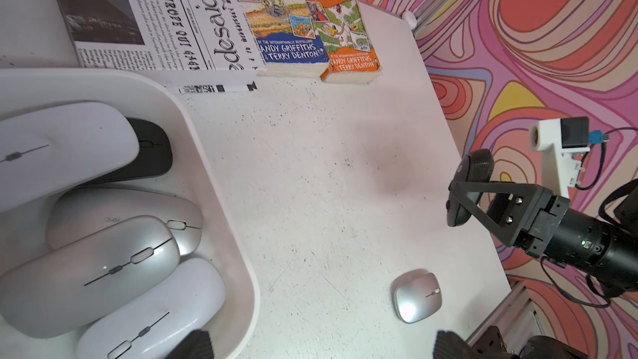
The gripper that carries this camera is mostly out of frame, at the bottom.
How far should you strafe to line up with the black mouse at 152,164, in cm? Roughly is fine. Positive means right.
-17

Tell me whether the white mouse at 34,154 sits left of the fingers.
yes

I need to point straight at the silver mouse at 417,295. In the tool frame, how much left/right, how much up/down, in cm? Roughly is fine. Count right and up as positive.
[13, -22]

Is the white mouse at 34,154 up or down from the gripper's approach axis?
up

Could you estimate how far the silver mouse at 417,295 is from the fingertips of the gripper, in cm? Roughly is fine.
35

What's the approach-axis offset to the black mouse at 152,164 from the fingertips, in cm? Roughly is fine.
18

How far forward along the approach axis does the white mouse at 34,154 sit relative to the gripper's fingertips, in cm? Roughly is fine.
12

